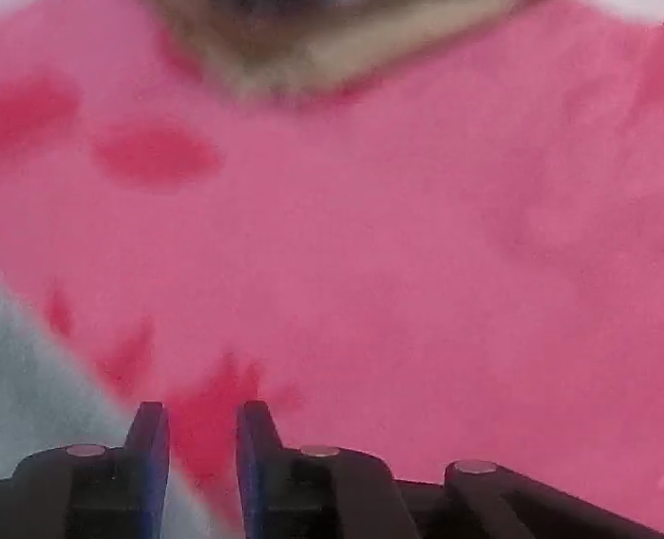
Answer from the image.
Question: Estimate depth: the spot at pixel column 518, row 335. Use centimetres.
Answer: 25.4 cm

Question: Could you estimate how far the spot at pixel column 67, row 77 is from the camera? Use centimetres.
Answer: 30.5 cm

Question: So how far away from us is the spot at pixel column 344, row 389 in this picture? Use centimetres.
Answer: 22.8 cm

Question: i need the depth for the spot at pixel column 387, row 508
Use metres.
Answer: 0.084 m

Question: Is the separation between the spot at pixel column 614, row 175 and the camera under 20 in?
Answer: yes

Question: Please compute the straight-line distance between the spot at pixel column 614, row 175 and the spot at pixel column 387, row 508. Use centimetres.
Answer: 28.1 cm

